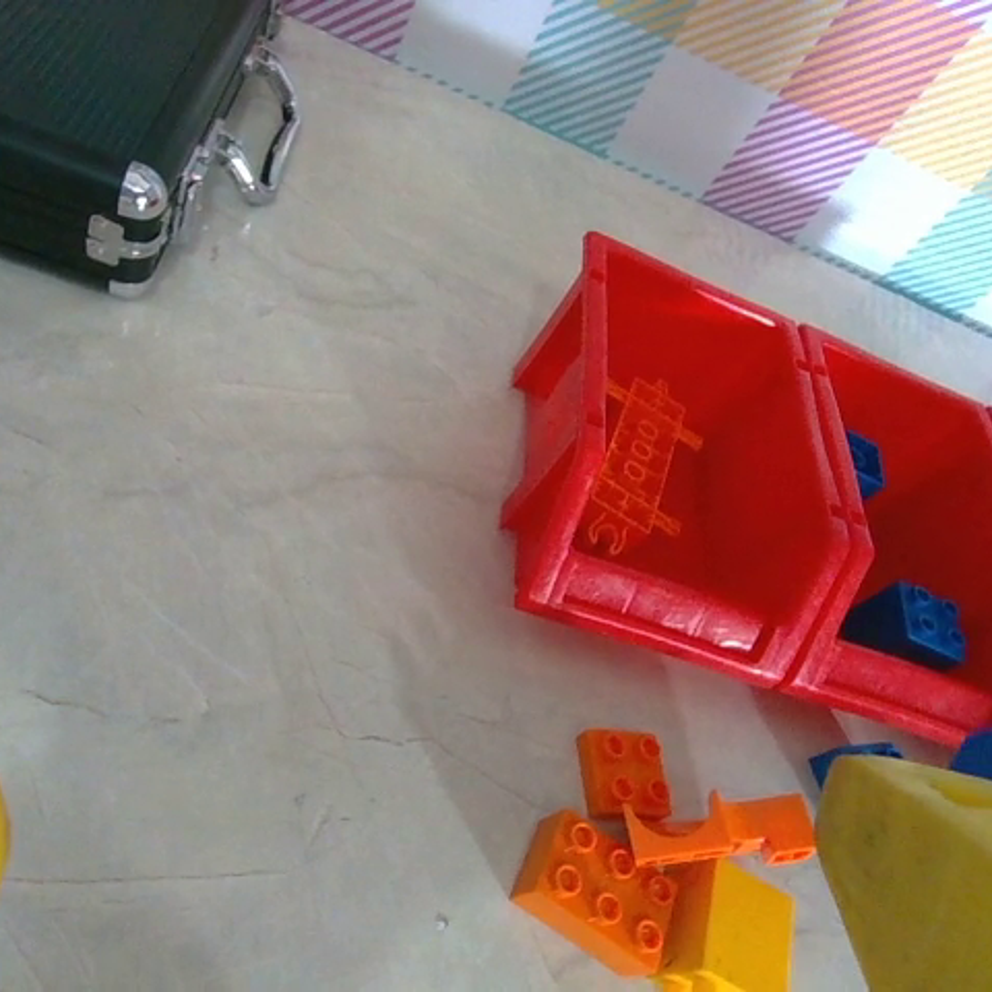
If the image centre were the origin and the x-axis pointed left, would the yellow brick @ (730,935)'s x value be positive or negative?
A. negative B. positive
A
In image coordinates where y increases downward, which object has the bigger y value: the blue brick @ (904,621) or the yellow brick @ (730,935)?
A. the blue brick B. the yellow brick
B
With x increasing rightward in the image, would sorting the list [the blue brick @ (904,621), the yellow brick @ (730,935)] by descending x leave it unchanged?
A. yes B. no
A
